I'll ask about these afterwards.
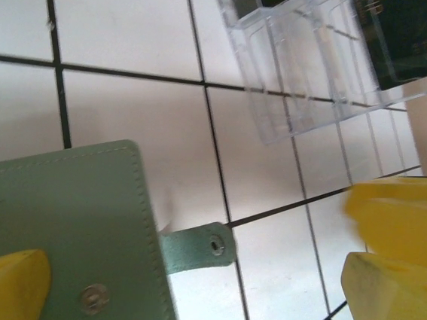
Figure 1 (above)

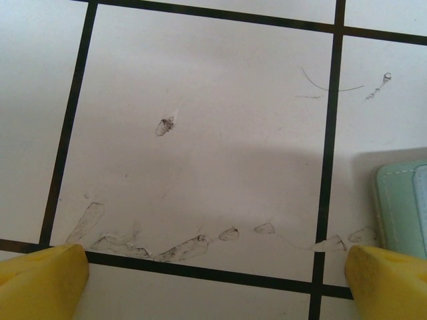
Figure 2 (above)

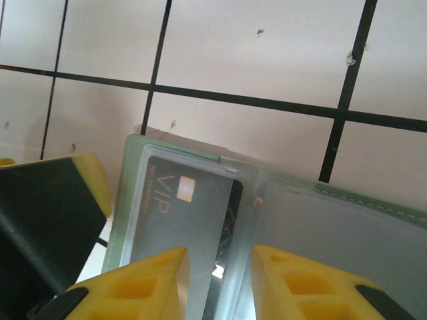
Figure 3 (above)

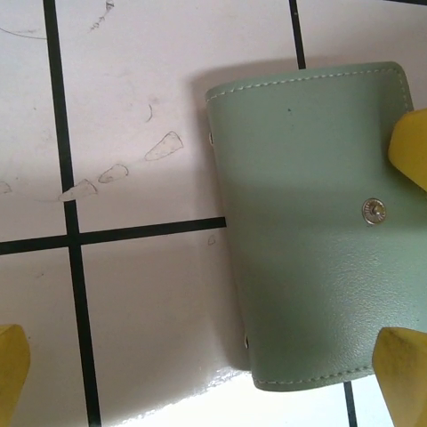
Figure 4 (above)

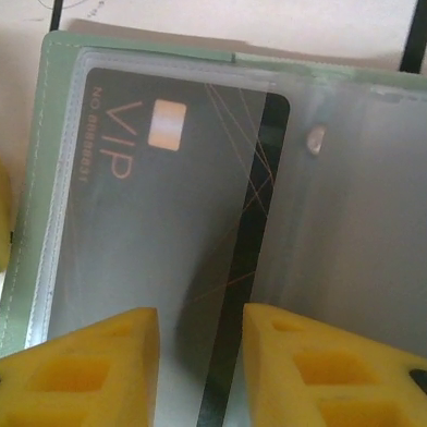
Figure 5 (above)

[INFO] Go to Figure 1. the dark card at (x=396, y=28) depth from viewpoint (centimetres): 23.1
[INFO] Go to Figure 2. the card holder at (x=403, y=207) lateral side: right
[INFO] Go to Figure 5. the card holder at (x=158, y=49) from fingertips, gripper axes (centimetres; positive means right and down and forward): [-1.0, -5.1, 4.3]
